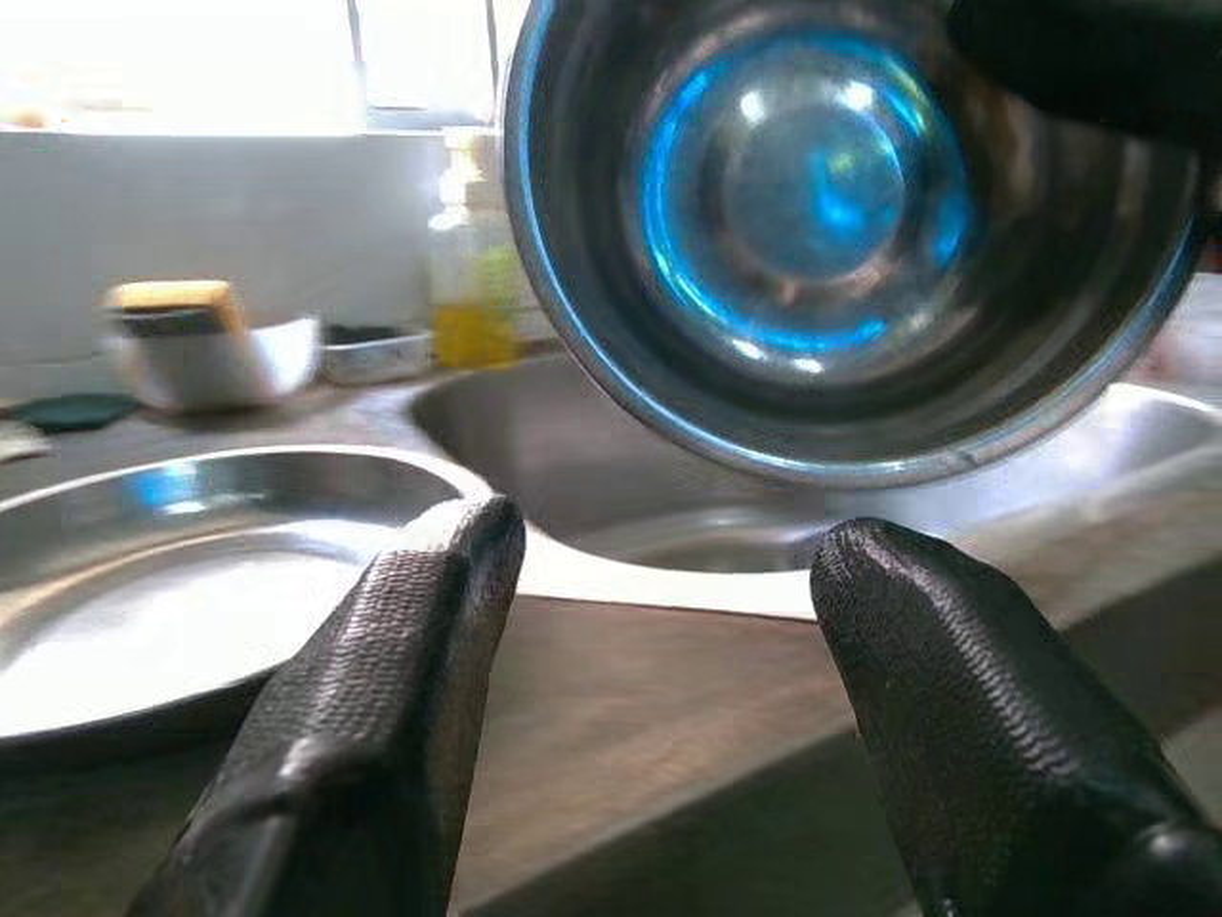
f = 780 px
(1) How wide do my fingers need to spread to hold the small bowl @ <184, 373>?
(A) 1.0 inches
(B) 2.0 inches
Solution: B
